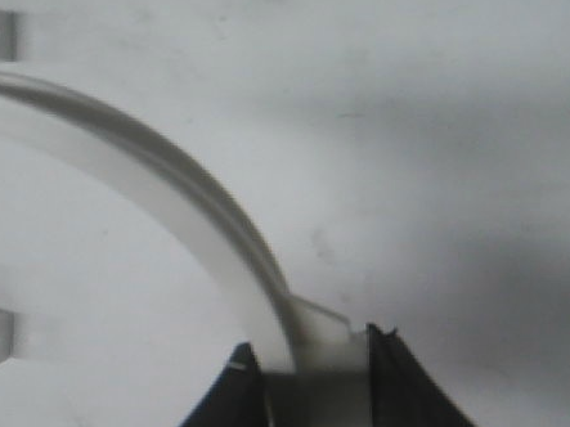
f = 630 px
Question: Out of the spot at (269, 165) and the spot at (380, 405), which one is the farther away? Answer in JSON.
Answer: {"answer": "spot at (269, 165)"}

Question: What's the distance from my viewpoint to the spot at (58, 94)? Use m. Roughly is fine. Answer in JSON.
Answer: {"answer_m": 0.11}

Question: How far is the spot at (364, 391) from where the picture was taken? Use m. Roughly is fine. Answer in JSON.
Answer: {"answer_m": 0.10}

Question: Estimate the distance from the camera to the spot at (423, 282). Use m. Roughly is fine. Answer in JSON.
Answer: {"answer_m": 0.25}

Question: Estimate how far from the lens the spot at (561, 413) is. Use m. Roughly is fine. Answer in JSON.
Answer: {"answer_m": 0.25}

